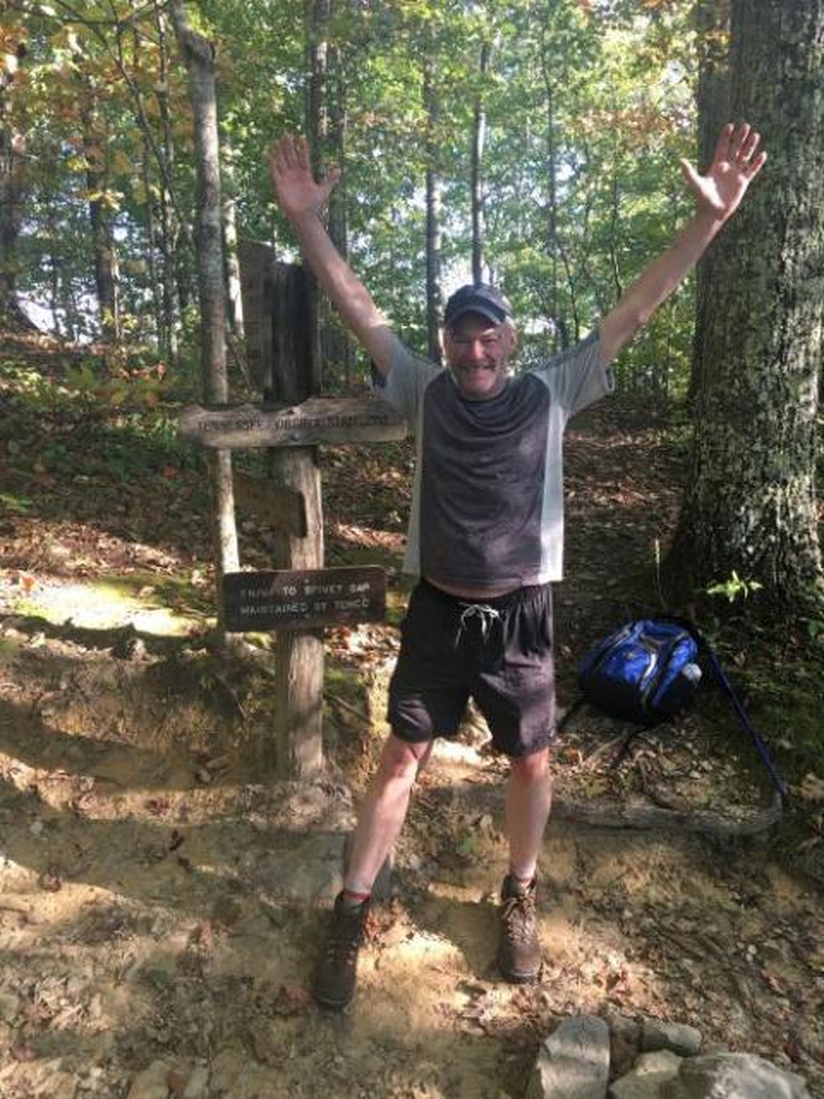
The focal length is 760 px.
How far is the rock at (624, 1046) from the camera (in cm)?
308.6
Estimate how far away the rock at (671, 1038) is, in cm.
306.1
